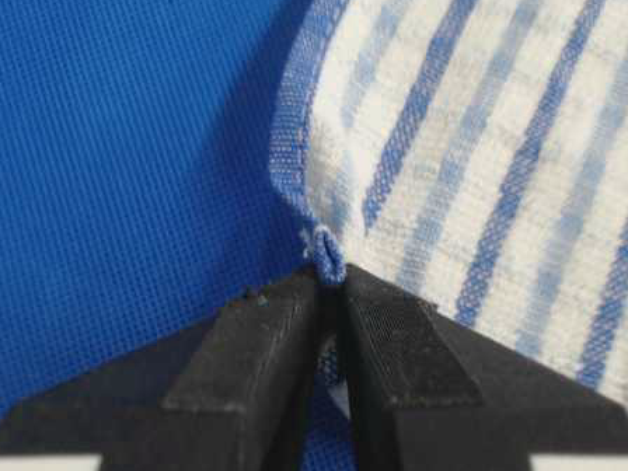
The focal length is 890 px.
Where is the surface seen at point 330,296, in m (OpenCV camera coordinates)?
(0.003, 0.011, 0.155)

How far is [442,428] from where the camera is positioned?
0.09 m

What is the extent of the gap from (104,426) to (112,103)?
112 mm

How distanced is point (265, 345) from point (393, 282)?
66 mm

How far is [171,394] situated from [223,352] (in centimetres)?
1.5

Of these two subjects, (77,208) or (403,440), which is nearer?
(403,440)

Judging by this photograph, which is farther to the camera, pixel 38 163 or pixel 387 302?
pixel 38 163

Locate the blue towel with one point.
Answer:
[561, 152]

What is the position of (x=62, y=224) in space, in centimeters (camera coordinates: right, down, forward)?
(-5.1, -0.2, 18.1)

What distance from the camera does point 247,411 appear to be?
9.7 cm

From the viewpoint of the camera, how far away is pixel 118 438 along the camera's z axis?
0.288 ft

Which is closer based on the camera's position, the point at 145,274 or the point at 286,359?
the point at 286,359

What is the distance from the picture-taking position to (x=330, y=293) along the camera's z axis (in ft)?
0.51

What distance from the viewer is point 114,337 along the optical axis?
17.4cm

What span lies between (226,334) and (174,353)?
1.0cm

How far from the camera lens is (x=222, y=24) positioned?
0.638 feet

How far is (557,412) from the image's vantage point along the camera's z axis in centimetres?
9.0

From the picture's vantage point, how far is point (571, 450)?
3.36 inches
